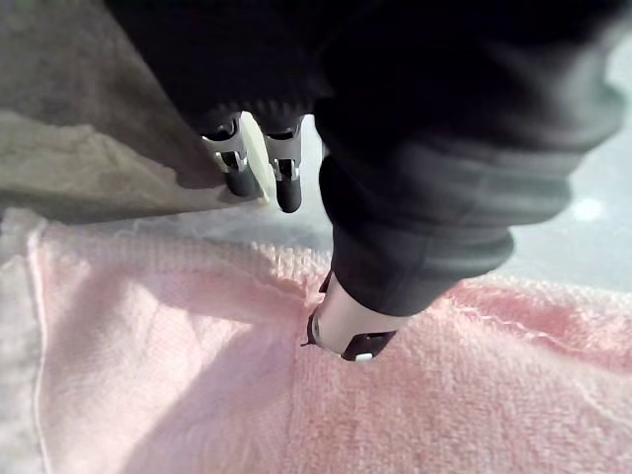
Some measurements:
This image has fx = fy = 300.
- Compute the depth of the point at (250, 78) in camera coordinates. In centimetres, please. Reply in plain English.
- That's 6.8 centimetres.
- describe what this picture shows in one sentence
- Black-sleeved robot fingers with grey and black tips reach down to a pink, towel-like cloth lying on a pale, shiny surface.
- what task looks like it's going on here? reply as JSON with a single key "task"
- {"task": "handling or folding a cloth"}
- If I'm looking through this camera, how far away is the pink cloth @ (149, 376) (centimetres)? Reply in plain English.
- About 13.0 centimetres from the camera.
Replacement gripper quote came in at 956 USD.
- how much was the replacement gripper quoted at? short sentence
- The replacement gripper was quoted at 956 USD.
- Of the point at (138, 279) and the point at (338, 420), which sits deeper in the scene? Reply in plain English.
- the point at (138, 279)
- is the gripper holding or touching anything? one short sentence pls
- The large finger in front appears to be touching the pink cloth.
